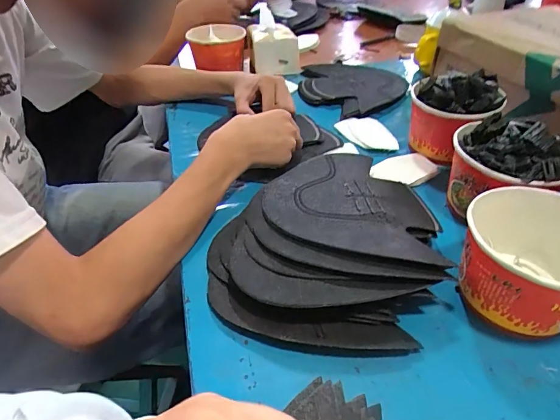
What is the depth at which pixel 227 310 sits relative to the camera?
1.156ft

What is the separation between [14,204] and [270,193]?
0.23 metres

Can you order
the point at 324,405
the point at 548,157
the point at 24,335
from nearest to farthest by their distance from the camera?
the point at 324,405, the point at 548,157, the point at 24,335

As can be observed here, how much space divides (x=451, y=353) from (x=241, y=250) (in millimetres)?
204

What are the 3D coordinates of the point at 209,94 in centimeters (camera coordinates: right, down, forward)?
(-12.3, -20.2, 67.3)

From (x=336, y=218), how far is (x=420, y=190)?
18.3cm

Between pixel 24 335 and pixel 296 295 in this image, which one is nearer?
pixel 296 295

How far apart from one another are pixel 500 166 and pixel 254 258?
0.873ft

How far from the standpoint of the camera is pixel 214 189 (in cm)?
42.4

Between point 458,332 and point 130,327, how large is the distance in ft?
1.29

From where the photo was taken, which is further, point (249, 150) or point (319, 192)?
point (249, 150)

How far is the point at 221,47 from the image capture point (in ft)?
2.49

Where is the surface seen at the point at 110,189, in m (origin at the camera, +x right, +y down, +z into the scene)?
(-0.286, -0.035, 0.653)

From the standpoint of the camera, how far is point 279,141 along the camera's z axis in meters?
0.48

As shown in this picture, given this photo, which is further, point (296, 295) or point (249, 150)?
point (249, 150)

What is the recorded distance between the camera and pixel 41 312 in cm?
32.8

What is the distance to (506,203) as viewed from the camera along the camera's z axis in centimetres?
36.8

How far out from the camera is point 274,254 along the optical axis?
14.00 inches

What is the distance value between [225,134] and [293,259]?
186 mm

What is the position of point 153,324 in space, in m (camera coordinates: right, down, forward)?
(-0.168, 0.152, 0.510)

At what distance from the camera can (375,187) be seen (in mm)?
435

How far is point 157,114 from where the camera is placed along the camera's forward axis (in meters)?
1.05

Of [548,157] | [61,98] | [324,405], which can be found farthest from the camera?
[61,98]
